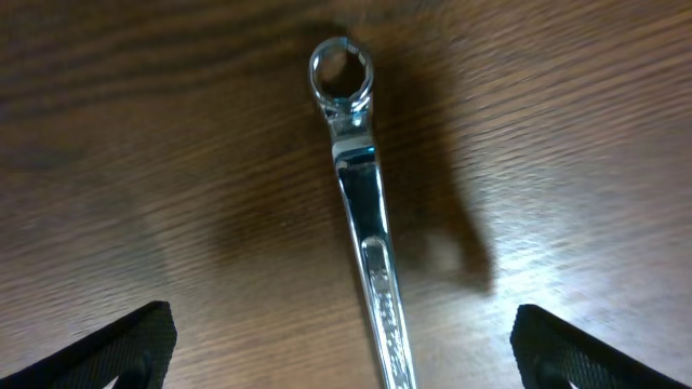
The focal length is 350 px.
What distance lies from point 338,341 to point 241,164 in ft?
0.214

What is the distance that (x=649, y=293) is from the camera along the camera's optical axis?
107mm

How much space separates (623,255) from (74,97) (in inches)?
6.39

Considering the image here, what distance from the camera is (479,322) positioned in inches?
4.39

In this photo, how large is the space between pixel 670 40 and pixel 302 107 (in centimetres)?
9.3

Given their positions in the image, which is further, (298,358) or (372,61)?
(298,358)

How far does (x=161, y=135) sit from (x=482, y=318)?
0.110m

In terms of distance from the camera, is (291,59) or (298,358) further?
(298,358)

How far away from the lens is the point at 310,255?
0.106 metres

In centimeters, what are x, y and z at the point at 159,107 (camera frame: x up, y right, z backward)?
(2.3, -4.9, -9.4)

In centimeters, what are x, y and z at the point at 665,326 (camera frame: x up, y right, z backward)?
(-4.2, 10.2, -11.0)

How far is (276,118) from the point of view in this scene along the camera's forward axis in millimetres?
94

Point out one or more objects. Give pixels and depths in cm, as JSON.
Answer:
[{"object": "chrome wrench", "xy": [362, 217], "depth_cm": 9.9}]

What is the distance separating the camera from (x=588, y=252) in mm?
103

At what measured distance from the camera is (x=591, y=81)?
0.293 feet

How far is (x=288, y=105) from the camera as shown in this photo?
9.3 centimetres

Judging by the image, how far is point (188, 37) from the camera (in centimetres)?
8.8
